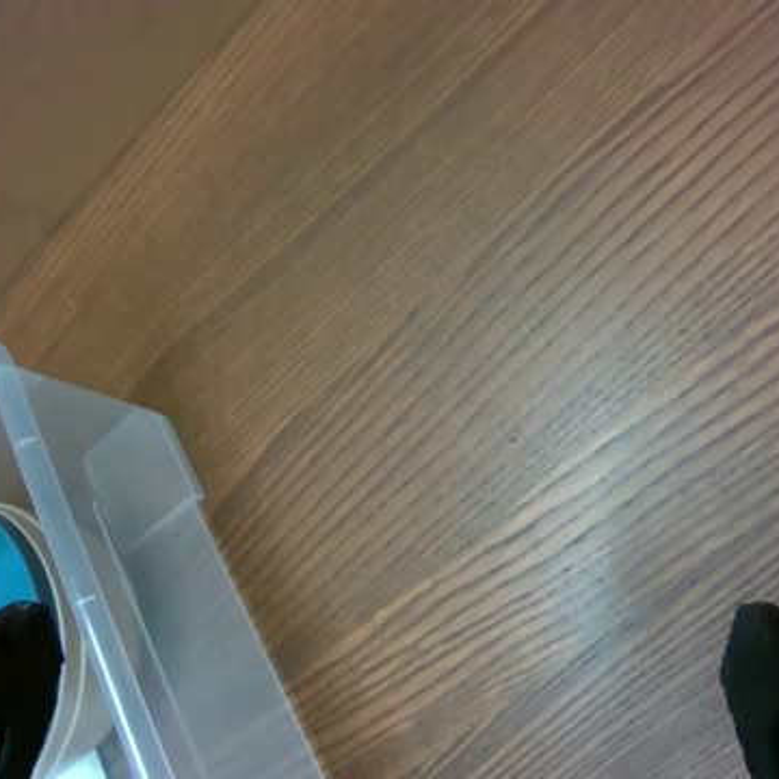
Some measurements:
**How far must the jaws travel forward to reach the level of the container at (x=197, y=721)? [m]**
0.220 metres

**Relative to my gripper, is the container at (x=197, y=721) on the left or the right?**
left

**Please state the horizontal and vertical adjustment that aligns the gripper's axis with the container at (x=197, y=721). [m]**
left 0.109 metres, down 0.279 metres

